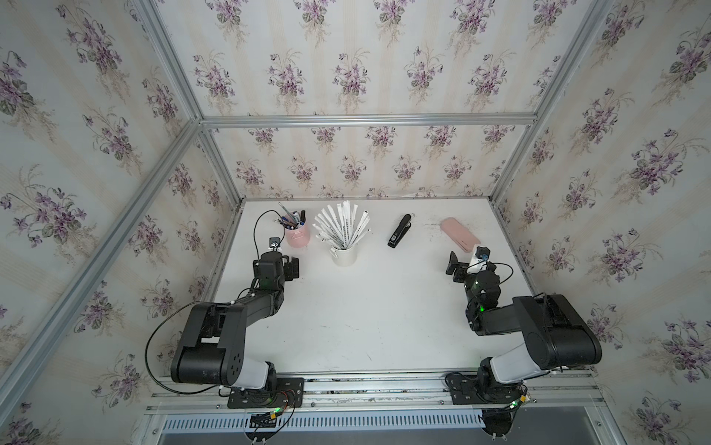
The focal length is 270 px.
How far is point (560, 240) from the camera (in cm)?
90.0
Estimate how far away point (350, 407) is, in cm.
73.4
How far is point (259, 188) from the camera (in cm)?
123.3
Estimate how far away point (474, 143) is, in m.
1.077
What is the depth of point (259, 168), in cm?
114.1
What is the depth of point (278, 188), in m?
1.232
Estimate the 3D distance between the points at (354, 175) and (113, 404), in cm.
101.3
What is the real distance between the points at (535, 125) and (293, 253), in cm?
101.3
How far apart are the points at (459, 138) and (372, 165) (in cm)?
35.7
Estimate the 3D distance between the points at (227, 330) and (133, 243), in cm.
45.9
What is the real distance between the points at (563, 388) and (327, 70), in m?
1.180
